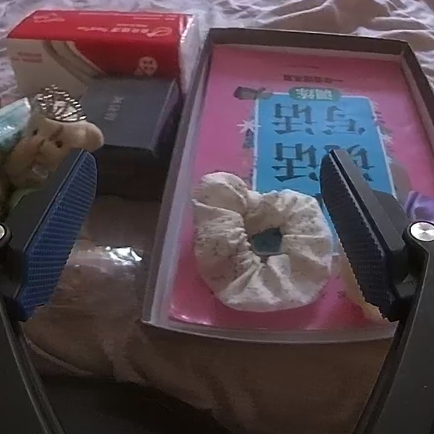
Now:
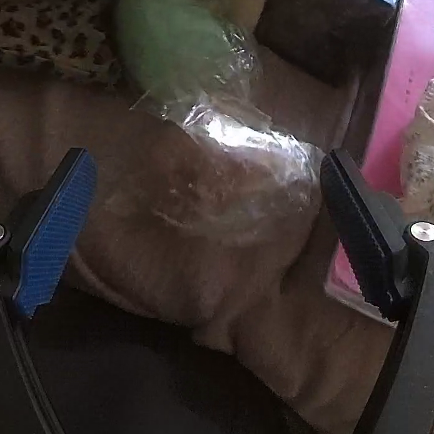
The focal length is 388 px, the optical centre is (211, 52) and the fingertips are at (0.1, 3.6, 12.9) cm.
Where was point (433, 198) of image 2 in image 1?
[218, 252]
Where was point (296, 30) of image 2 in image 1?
[117, 179]
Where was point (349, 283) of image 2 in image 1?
[194, 320]
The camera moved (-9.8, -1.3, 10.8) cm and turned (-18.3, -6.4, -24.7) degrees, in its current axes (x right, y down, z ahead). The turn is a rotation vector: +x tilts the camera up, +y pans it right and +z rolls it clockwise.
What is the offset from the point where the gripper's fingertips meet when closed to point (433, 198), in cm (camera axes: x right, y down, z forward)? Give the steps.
Same point in image 1: (218, 252)
Lens distortion: too large to triangulate
Depth by eye ~ 13.1 cm
Right of the camera ~ 9.1 cm
Down from the camera ~ 6.0 cm
Offset = (right, down, depth) - fingertips = (9.1, 6.0, 13.1) - (0.1, 3.6, 12.9) = (9.0, 2.4, 0.2) cm
Between the fingers? no
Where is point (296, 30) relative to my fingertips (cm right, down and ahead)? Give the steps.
Same point in image 1: (117, 179)
Lens distortion: too large to triangulate
Depth by eye ~ 18.8 cm
Right of the camera = (x - centre x) * depth / focal length = (296 - 211) * 18.8 / 388 = 4.1 cm
Down from the camera = (y - centre y) * depth / focal length = (30 - 52) * 18.8 / 388 = -1.1 cm
Offset = (right, down, depth) - fingertips = (4.1, -1.1, 18.8) - (0.1, 3.6, 12.9) = (4.0, -4.7, 5.9) cm
Between the fingers? no
